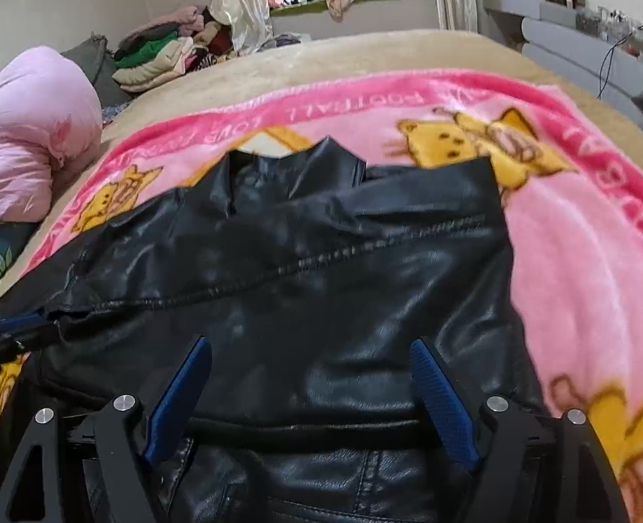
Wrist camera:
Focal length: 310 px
Question: in the picture how much farther away point (344, 51) is than point (534, 233)
Tell me briefly.
Answer: by 0.692 m

Question: From this vantage point, how far off is point (303, 9)? Answer in a sentence.
Answer: It's roughly 1.971 m from the lens.

Question: Check whether the distance from the camera to point (258, 493) is below 0.07 m. Answer yes or no.
Answer: No.

Question: Point (88, 159) vs point (148, 189), which is nearer the lens? Answer in a sentence.
Answer: Point (148, 189) is nearer the lens.

